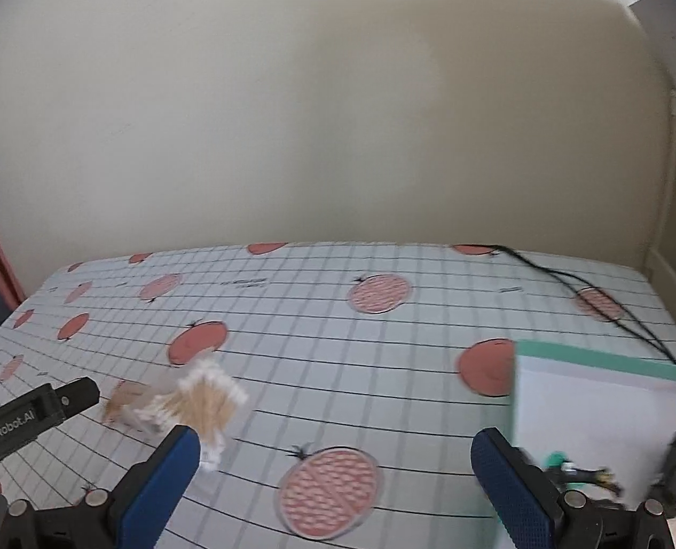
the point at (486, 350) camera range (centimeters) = 25.8
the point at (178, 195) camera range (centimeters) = 57.9
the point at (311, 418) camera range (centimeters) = 22.6
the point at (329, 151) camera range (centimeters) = 47.8
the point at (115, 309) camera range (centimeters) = 41.6
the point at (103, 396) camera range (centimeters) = 26.6
